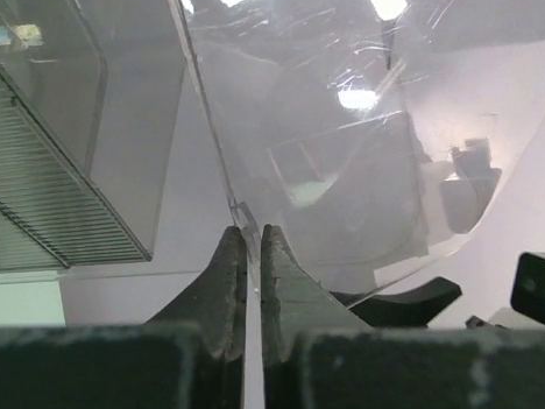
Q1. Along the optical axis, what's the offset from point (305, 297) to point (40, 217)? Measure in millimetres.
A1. Roughly 149 mm.

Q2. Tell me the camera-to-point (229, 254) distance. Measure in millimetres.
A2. Roughly 118 mm.

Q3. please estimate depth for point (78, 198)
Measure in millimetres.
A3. Roughly 228 mm.

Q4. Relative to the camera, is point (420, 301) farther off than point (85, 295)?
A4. No.

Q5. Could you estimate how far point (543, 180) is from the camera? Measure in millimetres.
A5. Roughly 505 mm.

